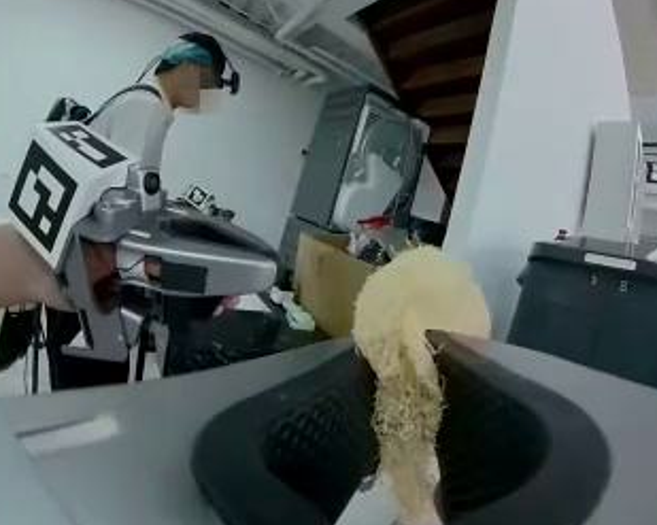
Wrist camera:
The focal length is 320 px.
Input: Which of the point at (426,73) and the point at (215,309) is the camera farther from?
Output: the point at (426,73)
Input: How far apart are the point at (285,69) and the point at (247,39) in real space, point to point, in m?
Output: roughly 0.57 metres
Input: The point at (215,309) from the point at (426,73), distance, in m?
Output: roughly 2.46 metres
